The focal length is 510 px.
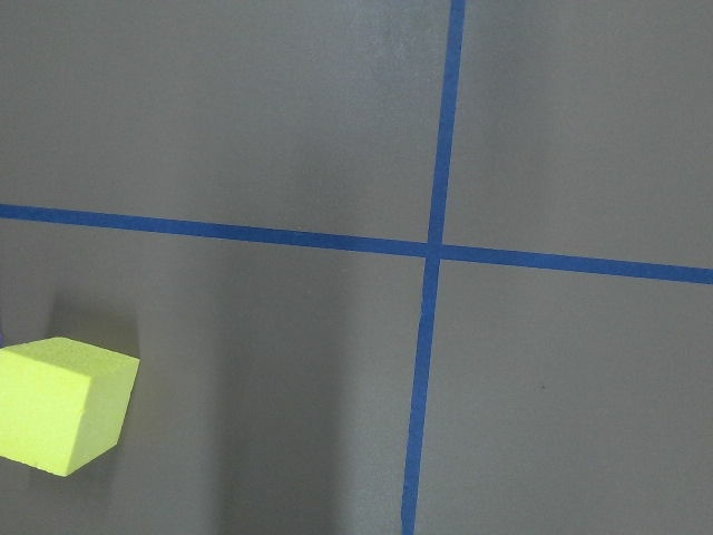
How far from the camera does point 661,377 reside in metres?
0.339

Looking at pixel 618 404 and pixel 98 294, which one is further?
pixel 98 294

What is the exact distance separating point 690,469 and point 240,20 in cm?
43.0

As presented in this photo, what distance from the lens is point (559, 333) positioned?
0.343 m

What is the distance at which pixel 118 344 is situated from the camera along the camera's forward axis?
1.188 feet

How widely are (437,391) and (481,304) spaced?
0.066m

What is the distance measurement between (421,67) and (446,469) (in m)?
0.274

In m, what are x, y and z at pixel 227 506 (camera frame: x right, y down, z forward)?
(-0.089, 0.167, 0.356)

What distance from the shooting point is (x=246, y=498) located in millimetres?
355

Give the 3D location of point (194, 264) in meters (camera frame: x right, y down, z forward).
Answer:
(-0.113, -0.001, 0.359)

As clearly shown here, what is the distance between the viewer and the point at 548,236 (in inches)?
13.56

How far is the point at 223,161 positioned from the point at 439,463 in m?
0.255

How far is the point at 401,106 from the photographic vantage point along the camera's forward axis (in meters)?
0.352

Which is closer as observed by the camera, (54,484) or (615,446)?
(615,446)

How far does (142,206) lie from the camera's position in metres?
0.362

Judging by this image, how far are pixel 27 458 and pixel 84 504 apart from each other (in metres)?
0.085

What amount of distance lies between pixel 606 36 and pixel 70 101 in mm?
374

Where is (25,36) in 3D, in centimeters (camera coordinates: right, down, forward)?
(-23.9, -16.6, 36.9)

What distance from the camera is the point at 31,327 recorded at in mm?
366

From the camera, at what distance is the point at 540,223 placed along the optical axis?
0.345m
